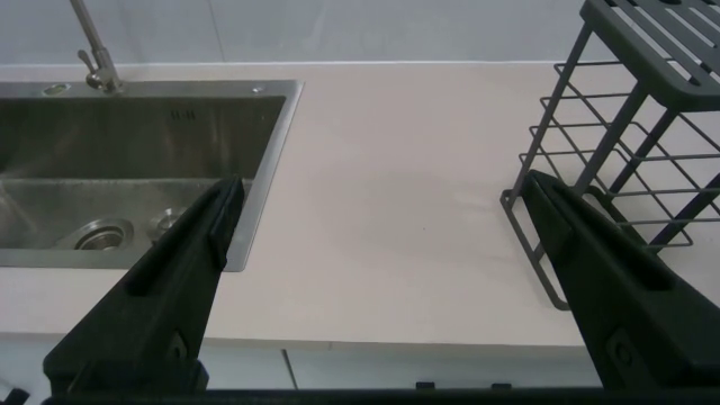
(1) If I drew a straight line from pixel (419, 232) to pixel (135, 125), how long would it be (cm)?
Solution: 54.1
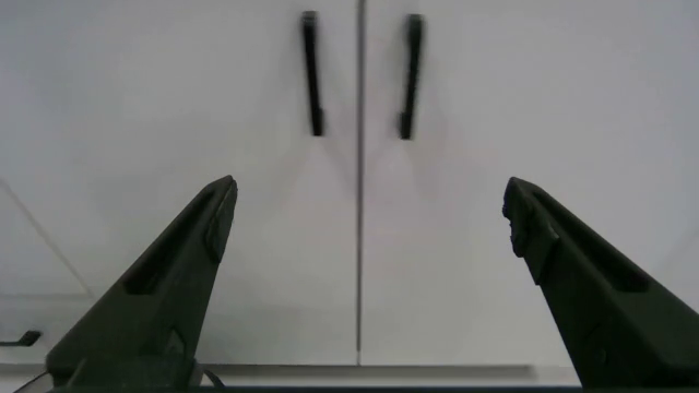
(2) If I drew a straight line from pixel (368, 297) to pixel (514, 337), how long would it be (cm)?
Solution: 24.4
